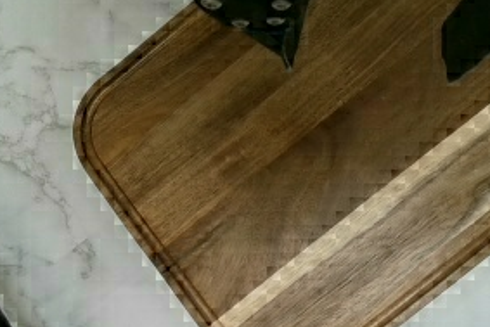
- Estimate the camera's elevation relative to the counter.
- 0.448 m.
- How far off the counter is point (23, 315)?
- 0.000 m.
